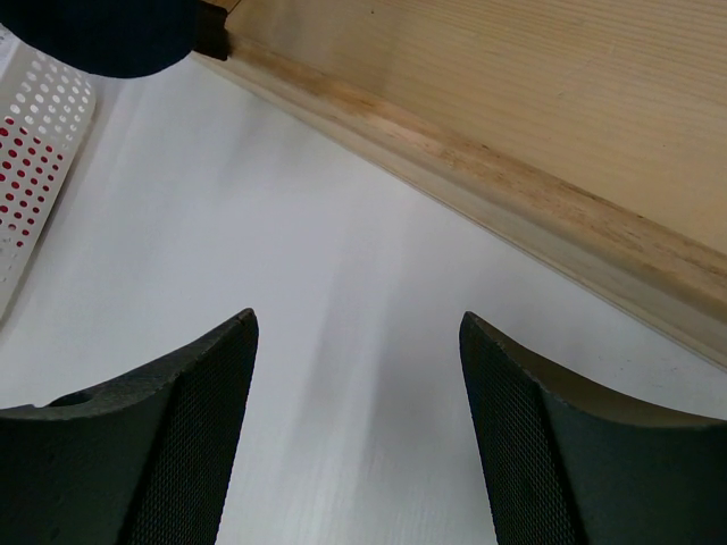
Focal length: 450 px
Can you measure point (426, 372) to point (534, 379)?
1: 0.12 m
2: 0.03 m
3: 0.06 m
1
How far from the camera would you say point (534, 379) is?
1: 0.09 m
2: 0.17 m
1
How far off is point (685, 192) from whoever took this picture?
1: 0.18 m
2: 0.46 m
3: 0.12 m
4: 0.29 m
1
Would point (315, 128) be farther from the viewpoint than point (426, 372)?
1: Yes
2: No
1
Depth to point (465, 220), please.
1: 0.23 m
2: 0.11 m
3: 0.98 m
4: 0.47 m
1
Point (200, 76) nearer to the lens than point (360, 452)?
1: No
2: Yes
1
